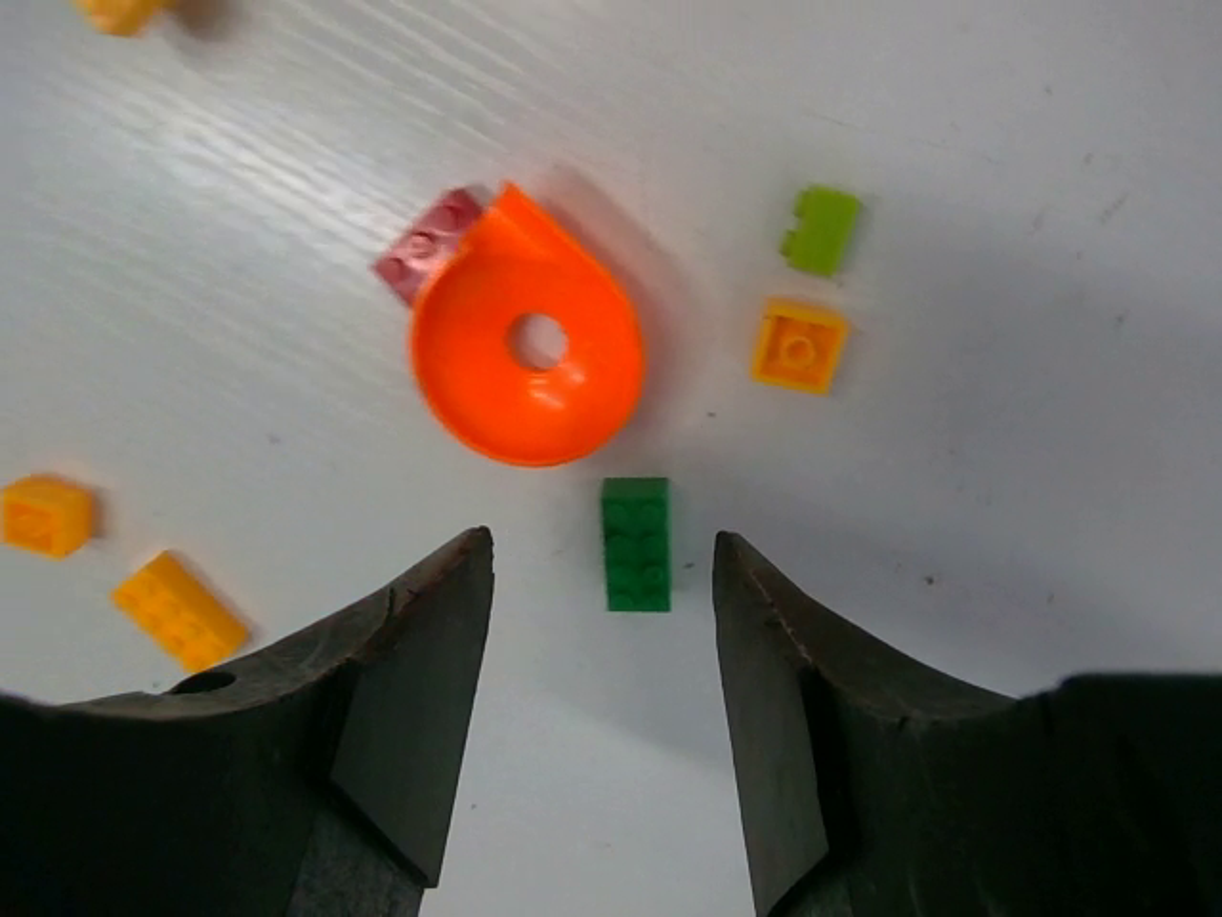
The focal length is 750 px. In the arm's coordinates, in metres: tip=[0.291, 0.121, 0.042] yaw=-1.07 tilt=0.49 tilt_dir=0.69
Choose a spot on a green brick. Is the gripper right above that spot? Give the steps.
Green brick: at (634, 505)
Where the gripper would land: (613, 497)
Gap right in the image ≈ 0.005 m
Gap up in the image ≈ -0.002 m
Image right, in the arm's axes = (cos(yaw), sin(yaw)) = (cos(-1.07), sin(-1.07)) = (0.480, -0.877)
Image up, in the arm's axes = (-sin(yaw), cos(yaw)) = (0.877, 0.480)
Move = gap right × image right + gap up × image up = 0.005 × (0.480, -0.877) + (-0.002) × (0.877, 0.480) = (0.001, -0.005) m
Goal = tip + move = (0.291, 0.121) + (0.001, -0.005) = (0.292, 0.116) m
Distance to move = √(0.001² + (-0.005)²) = 0.005 m
Lined up (within 0.02 m)? 0.005 < 0.02, so yes
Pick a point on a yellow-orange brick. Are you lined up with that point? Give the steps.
Yellow-orange brick: at (167, 602)
Where the gripper would land: (613, 497)
Gap right in the image ≈ -0.119 m
Gap up in the image ≈ -0.036 m
Image right, in the arm's axes = (cos(yaw), sin(yaw)) = (cos(-1.07), sin(-1.07)) = (0.480, -0.877)
Image up, in the arm's axes = (-sin(yaw), cos(yaw)) = (0.877, 0.480)
Move = gap right × image right + gap up × image up = -0.119 × (0.480, -0.877) + (-0.036) × (0.877, 0.480) = (-0.089, 0.087) m
Goal = tip + move = (0.291, 0.121) + (-0.089, 0.087) = (0.202, 0.208) m
Distance to move = √((-0.089)² + 0.087²) = 0.124 m
Lined up (within 0.02 m)? 0.124 ≥ 0.02, so no
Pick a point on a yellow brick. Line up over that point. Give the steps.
Yellow brick: at (799, 344)
Where the gripper would land: (613, 497)
Gap right in the image ≈ 0.038 m
Gap up in the image ≈ 0.036 m
Image right, in the arm's axes = (cos(yaw), sin(yaw)) = (cos(-1.07), sin(-1.07)) = (0.480, -0.877)
Image up, in the arm's axes = (-sin(yaw), cos(yaw)) = (0.877, 0.480)
Move = gap right × image right + gap up × image up = 0.038 × (0.480, -0.877) + 0.036 × (0.877, 0.480) = (0.050, -0.016) m
Goal = tip + move = (0.291, 0.121) + (0.050, -0.016) = (0.341, 0.105) m
Distance to move = √(0.050² + (-0.016)²) = 0.052 m
Already lined up (within 0.02 m)? 0.052 ≥ 0.02, so no
